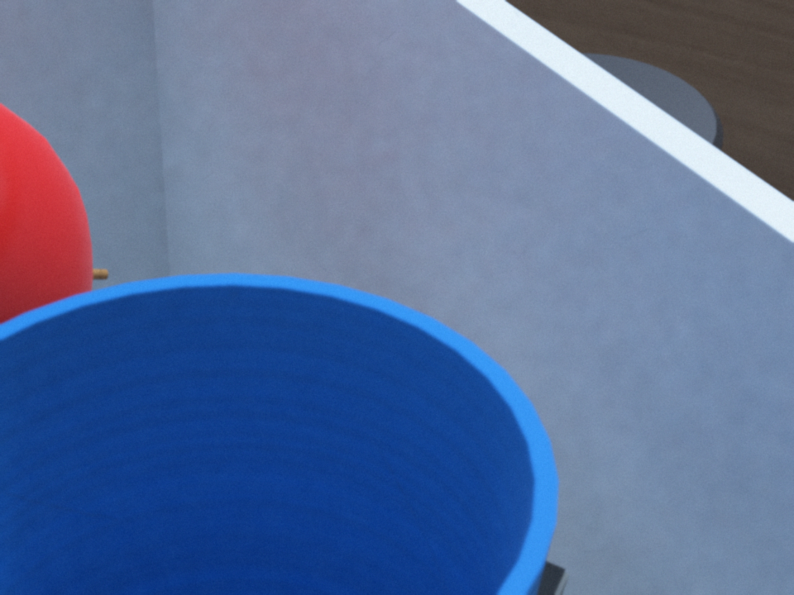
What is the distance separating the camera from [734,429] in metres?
0.34

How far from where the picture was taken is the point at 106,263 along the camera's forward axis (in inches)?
21.29

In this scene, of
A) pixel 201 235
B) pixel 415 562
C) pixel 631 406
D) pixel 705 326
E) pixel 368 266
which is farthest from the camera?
pixel 201 235

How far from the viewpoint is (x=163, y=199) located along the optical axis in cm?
54.0

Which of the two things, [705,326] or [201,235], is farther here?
[201,235]

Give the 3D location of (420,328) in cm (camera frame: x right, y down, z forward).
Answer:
(0.3, 0.4, 25.8)

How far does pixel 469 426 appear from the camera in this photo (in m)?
0.26

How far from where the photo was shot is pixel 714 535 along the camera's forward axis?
1.164 ft

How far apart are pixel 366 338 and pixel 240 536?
44 millimetres

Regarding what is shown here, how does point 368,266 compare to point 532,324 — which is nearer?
point 532,324

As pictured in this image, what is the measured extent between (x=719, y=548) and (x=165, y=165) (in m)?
0.24

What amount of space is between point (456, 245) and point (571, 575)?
0.08m

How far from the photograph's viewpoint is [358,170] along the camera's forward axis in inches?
16.93

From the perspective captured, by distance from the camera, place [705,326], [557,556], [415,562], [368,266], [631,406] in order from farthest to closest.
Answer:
[368,266]
[557,556]
[631,406]
[705,326]
[415,562]

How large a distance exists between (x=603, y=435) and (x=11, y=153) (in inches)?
5.38

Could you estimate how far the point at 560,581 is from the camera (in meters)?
0.35

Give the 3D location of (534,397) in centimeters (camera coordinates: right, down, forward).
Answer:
(3.0, 2.2, 39.6)

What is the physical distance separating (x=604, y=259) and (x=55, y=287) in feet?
0.37

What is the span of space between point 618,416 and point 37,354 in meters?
0.15

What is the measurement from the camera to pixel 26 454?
0.27m

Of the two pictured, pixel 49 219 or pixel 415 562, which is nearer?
pixel 415 562

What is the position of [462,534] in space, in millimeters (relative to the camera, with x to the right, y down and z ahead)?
(10, 34, 261)

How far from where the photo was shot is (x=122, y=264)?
1.787 ft
